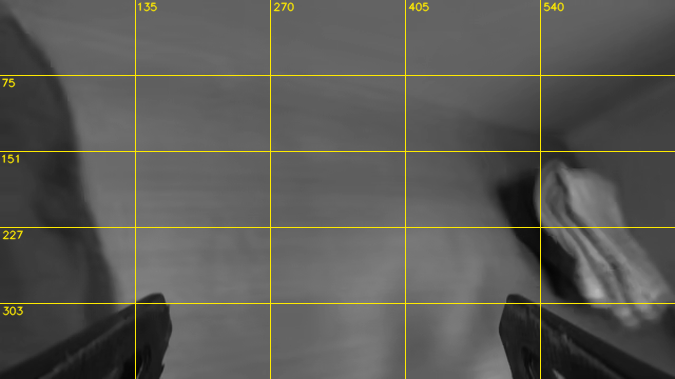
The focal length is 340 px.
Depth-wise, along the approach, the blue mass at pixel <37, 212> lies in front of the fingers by 171 millimetres.
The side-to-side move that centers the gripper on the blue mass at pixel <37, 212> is 247 millimetres left.
